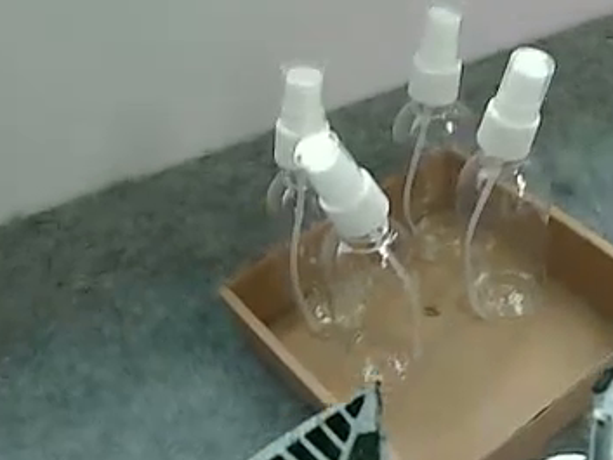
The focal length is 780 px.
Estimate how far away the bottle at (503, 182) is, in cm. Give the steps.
Actual size ≈ 4.0 cm
Edge pixels: (459, 181), (547, 184)
Size in pixels = √((547 - 459)² + (184 - 181)²) = 88 px
Depth = focal length × actual size / size in pixels = 780 × 4.0 / 88 = 35.5 cm
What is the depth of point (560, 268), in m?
0.402
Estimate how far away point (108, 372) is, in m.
0.400
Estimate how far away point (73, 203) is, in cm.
48.3
